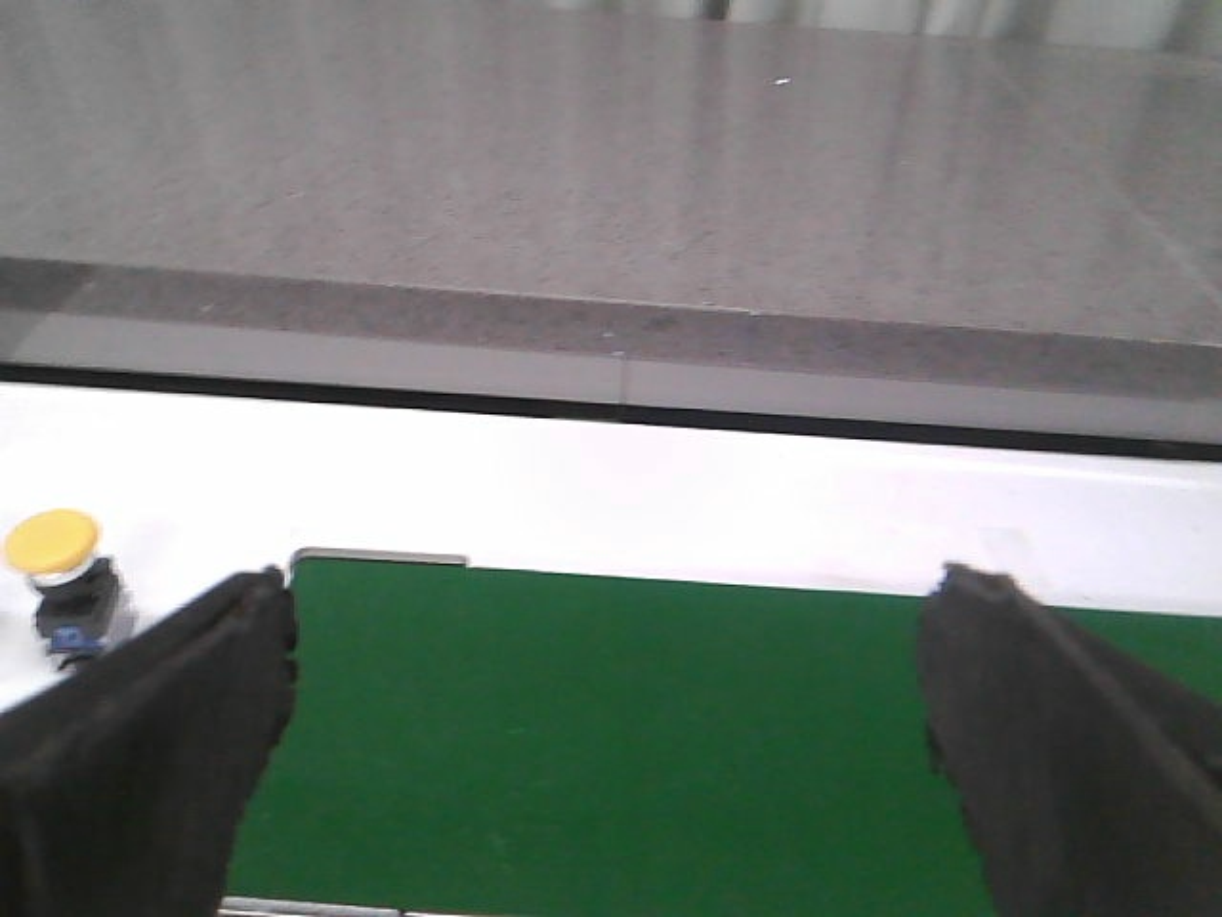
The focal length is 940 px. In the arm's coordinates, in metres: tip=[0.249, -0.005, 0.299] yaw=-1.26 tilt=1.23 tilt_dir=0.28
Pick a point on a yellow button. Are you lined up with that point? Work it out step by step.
Yellow button: pixel (52, 543)
Where the gripper would land if lowered vertically: below the picture
Gap right in the picture ≈ -0.218 m
Gap up in the picture ≈ 0.216 m
Picture right, in the arm's axes = (cos(yaw), sin(yaw)) = (cos(-1.26), sin(-1.26)) = (0.306, -0.952)
Picture up, in the arm's axes = (-sin(yaw), cos(yaw)) = (0.952, 0.306)
Move = gap right × picture right + gap up × picture up = -0.218 × (0.306, -0.952) + 0.216 × (0.952, 0.306) = (0.139, 0.274) m
Goal = tip + move = (0.249, -0.005) + (0.139, 0.274) = (0.388, 0.269) m
Length of the move = √(0.139² + 0.274²) = 0.307 m
Lined up (within 0.02 m)? 0.307 ≥ 0.02, so no
